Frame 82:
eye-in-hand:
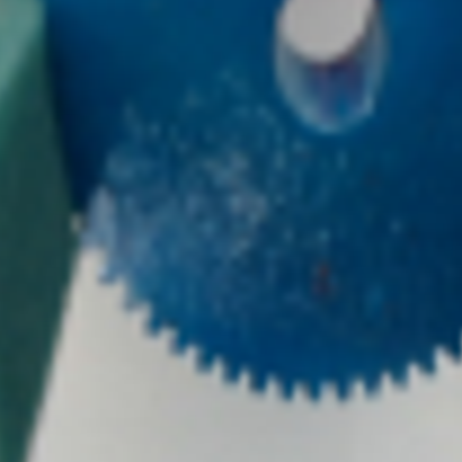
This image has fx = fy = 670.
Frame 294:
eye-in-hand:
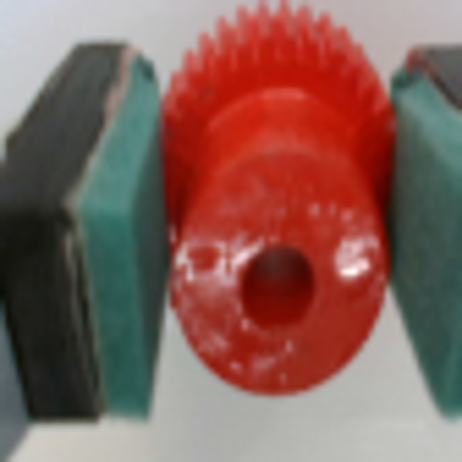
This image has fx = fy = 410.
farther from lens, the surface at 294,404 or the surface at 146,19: the surface at 294,404
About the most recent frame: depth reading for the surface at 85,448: 28.1 cm
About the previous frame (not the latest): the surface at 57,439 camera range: 22.8 cm
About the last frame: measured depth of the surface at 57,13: 23.4 cm
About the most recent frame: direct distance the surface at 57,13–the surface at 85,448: 30.9 cm
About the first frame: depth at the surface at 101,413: 22.5 cm
